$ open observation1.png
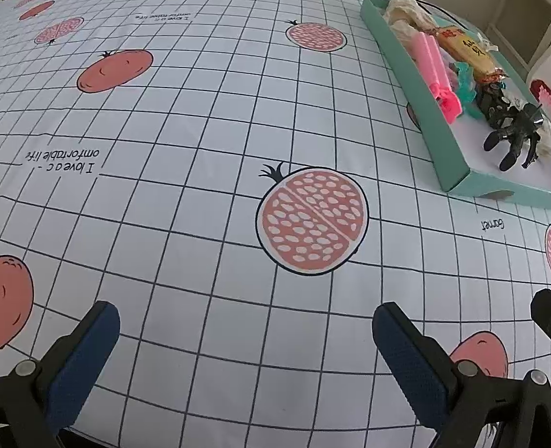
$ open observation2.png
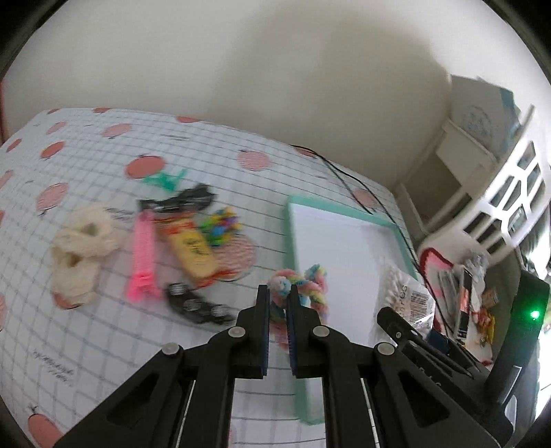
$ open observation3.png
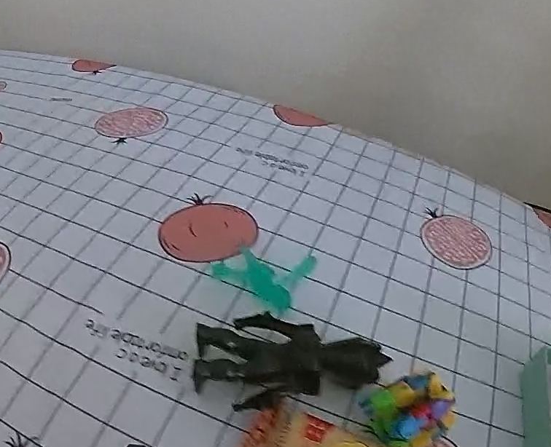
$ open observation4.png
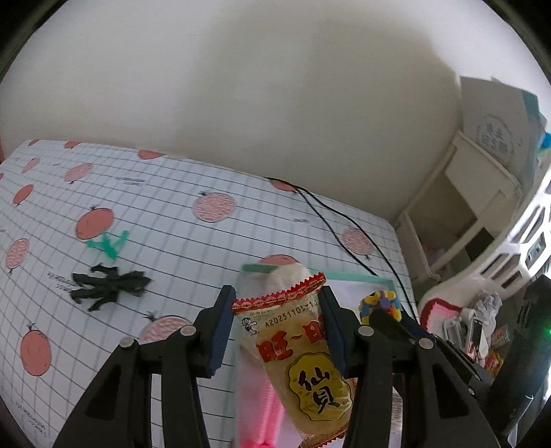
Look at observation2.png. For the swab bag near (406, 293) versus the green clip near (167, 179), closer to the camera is the swab bag.
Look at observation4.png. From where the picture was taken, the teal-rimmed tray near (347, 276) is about 271 mm away.
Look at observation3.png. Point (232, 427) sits 211 mm from the camera.
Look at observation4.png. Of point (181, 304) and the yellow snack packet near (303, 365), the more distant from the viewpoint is point (181, 304).
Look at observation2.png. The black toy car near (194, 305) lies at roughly 171 mm from the camera.
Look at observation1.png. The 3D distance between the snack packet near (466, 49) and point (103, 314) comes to 353 mm.
